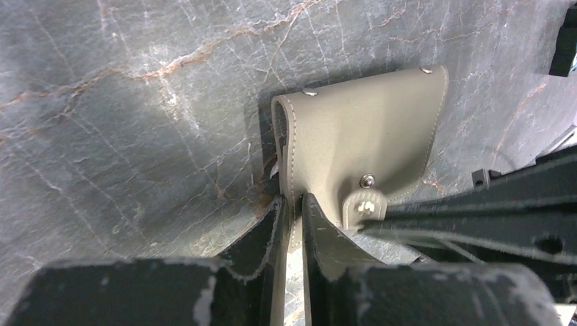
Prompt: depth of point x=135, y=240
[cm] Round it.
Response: Around 11 centimetres.

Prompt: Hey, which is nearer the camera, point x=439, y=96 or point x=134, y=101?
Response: Point x=134, y=101.

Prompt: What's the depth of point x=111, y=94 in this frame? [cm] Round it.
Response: Around 9 centimetres.

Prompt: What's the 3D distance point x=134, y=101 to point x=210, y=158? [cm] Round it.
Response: Around 3 centimetres.

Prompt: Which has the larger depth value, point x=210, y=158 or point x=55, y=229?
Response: Point x=210, y=158.

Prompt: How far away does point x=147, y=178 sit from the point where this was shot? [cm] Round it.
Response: Around 11 centimetres.

